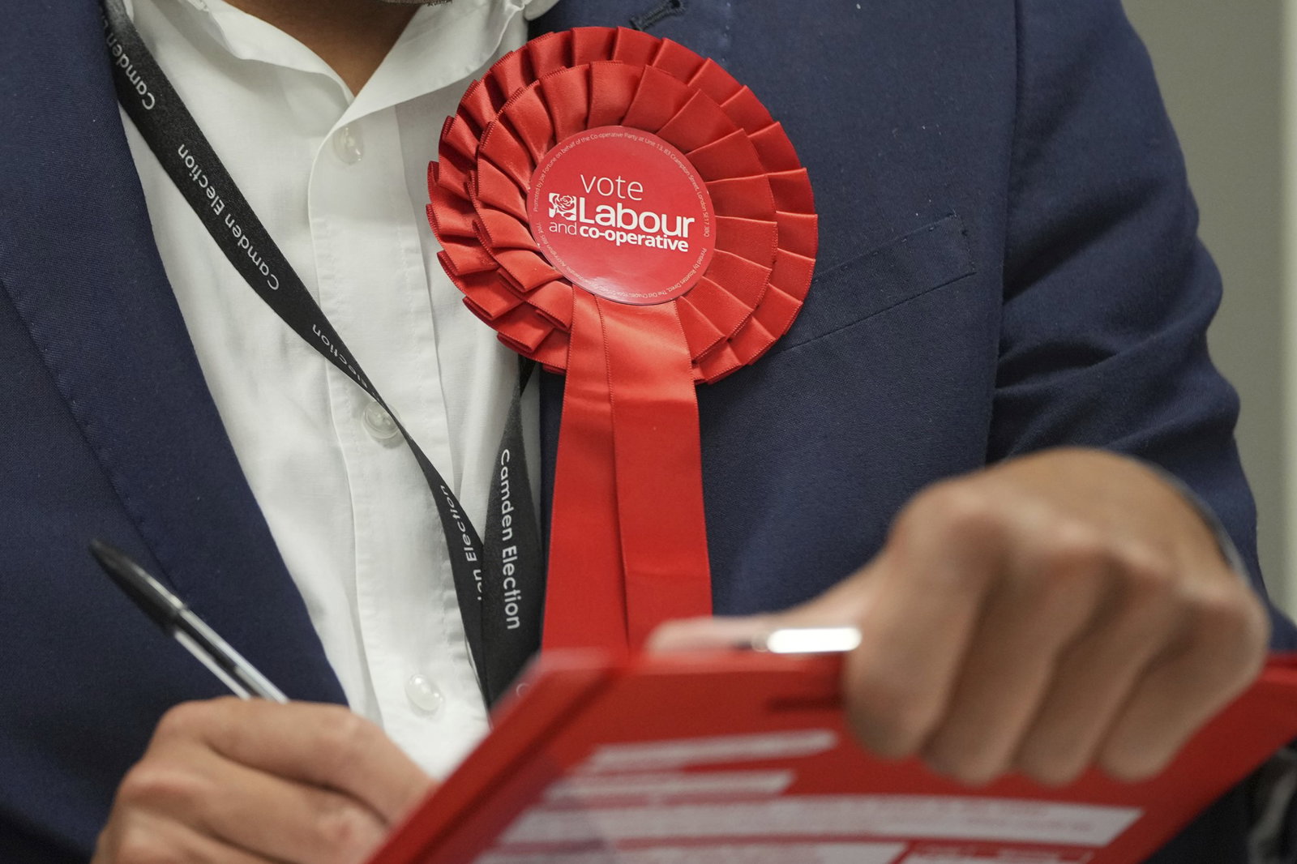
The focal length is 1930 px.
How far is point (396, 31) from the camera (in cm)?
65.0
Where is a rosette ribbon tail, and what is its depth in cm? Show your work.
Position in the image: (627, 481)
Opposite edges: (622, 645), (632, 308)
Size in pixels = sqrt((632 - 622)**2 + (645 - 308)**2) = 337 px
Actual size ~ 10.3 cm
Depth = focal length * actual size / size in pixels = 1930 * 10.3 / 337 = 59.0 cm
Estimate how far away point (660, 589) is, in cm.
58.4
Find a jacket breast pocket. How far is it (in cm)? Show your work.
Position in the image: (883, 280)
Opposite edges: (775, 345), (966, 237)
Size in pixels = sqrt((966 - 775)**2 + (345 - 237)**2) = 219 px
Actual size ~ 7.2 cm
Depth = focal length * actual size / size in pixels = 1930 * 7.2 / 219 = 63.5 cm
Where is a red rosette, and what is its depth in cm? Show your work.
Position in the image: (609, 339)
Opposite edges: (609, 32), (641, 639)
Size in pixels = sqrt((641 - 609)**2 + (639 - 32)**2) = 608 px
Actual size ~ 18.9 cm
Depth = focal length * actual size / size in pixels = 1930 * 18.9 / 608 = 60.0 cm
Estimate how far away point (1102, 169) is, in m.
0.654
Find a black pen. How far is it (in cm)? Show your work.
Position in the image: (183, 626)
Opposite edges: (90, 545), (287, 701)
Size in pixels = sqrt((287 - 90)**2 + (701 - 545)**2) = 251 px
Actual size ~ 6.1 cm
Depth = focal length * actual size / size in pixels = 1930 * 6.1 / 251 = 46.9 cm
